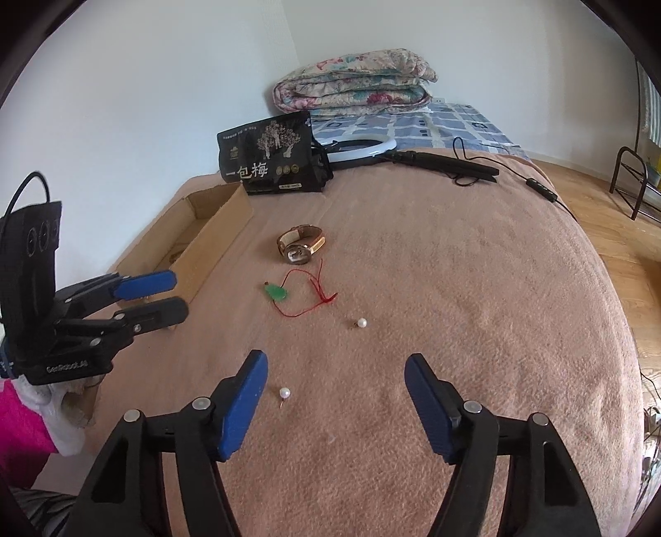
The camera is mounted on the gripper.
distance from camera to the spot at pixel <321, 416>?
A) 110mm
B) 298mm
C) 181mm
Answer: C
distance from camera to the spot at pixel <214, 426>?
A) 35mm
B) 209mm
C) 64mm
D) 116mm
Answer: C
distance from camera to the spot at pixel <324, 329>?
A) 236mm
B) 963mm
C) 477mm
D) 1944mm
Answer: A
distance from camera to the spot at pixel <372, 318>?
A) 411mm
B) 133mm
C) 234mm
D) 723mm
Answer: C
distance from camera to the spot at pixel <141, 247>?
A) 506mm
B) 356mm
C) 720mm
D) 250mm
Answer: B
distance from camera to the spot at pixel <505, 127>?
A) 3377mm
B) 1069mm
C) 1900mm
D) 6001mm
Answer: B
